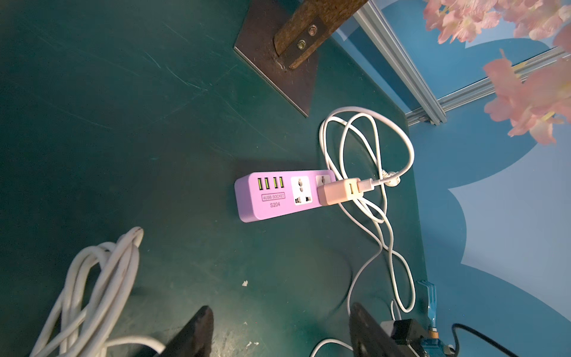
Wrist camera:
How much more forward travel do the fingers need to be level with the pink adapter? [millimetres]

160 mm

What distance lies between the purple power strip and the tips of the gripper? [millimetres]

140 mm

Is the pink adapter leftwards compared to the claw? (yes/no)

no

